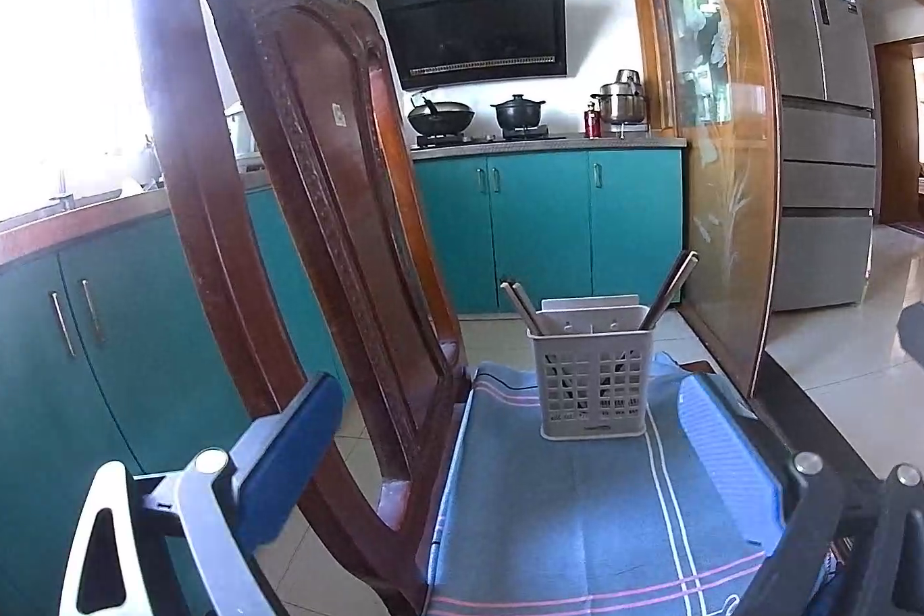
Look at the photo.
With the gripper fingers opening to 7 cm, is the white basket at (592, 371) narrow enough to fit between them? Return a boolean. Answer: false
Hey, in this wrist-cam shot, is the white basket at (592, 371) down or up from the blue cloth at (585, 562)? Answer: up
The white basket at (592, 371) stays put while the blue cloth at (585, 562) is moved to it. Is that move closer to the camera or farther from the camera? Answer: farther
